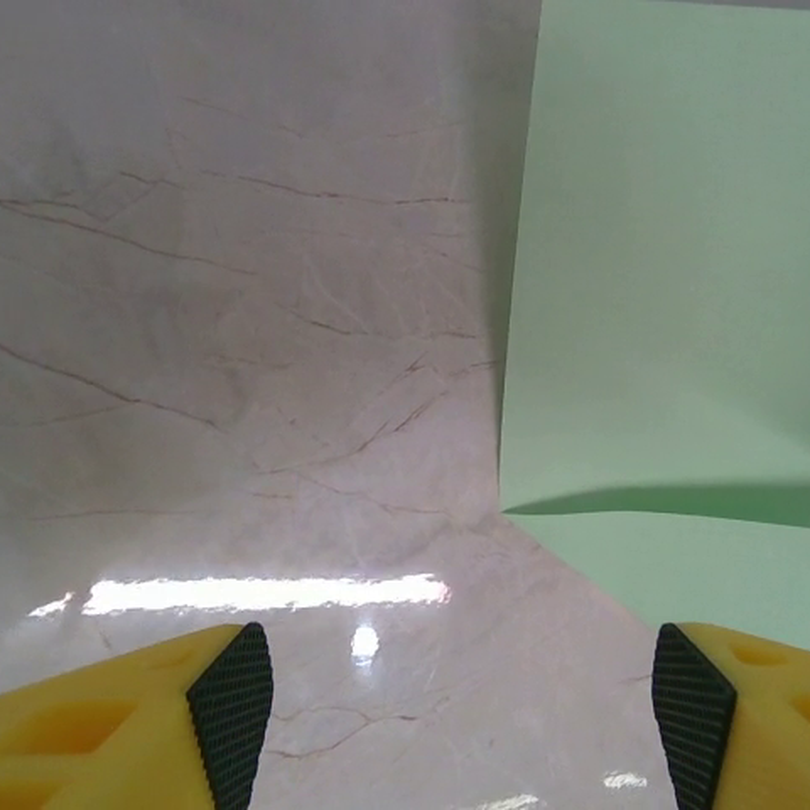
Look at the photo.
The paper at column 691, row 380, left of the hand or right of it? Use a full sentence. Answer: The lateral correction needed for the paper at column 691, row 380 is to the right.
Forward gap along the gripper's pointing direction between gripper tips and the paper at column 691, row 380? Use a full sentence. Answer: Looking down the gripper's axis, the fingertips are behind the paper at column 691, row 380 by 8.5 cm.
